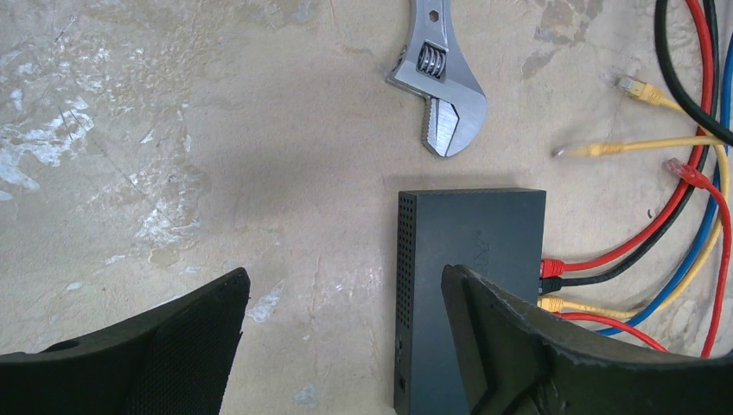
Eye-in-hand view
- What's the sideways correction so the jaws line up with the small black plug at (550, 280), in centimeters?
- 14.3 centimetres right
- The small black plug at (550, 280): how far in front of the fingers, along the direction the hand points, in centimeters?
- 6.6 centimetres
